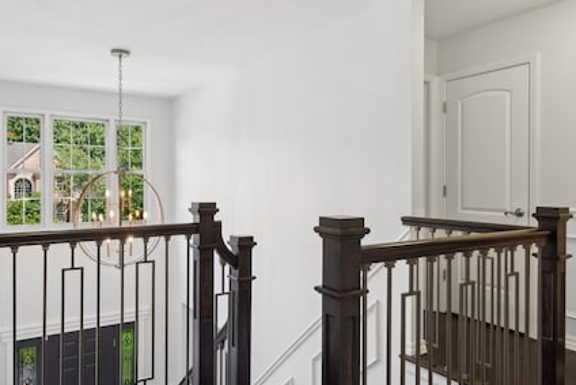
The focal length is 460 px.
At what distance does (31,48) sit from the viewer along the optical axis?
4.16 m

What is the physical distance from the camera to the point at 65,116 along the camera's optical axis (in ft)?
19.7

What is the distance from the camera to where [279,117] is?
4.34 m

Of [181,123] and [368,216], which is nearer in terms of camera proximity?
[368,216]

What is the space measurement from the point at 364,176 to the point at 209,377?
5.69ft

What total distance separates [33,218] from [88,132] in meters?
1.34

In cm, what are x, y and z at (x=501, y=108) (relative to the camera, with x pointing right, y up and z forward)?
(164, 65, 362)

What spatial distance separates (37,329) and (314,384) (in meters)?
4.23

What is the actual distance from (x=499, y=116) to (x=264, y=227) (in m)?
2.31

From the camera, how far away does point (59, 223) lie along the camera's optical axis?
601 centimetres

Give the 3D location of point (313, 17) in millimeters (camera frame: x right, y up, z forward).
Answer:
(184, 1313, 3458)

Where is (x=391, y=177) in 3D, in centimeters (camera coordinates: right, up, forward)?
(69, 10, 314)

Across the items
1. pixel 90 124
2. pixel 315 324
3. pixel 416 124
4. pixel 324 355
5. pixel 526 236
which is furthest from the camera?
pixel 90 124

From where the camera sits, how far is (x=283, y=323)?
425 centimetres

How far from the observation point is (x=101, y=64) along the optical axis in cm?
476

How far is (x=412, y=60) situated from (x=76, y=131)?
4.83 m

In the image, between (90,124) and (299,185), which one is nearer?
(299,185)

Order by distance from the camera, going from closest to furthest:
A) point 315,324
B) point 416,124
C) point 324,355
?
point 324,355 < point 416,124 < point 315,324

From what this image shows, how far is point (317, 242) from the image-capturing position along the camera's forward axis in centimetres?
384

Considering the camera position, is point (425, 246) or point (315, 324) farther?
point (315, 324)

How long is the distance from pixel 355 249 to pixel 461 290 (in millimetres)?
667

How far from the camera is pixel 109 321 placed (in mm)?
6555

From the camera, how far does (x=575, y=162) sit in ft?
10.6
